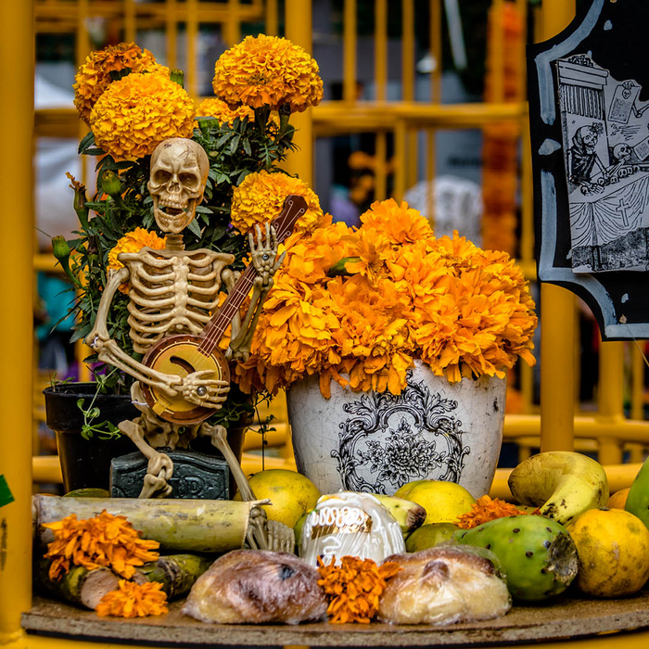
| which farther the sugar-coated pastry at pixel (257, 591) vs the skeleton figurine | the skeleton figurine |
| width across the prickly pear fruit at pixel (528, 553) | 2.3 inches |
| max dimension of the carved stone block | 3.6 inches |
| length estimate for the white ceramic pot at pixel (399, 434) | 6.9 inches |
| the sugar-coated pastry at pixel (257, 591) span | 3.5 inches |
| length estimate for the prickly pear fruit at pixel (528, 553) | 3.5 inches |
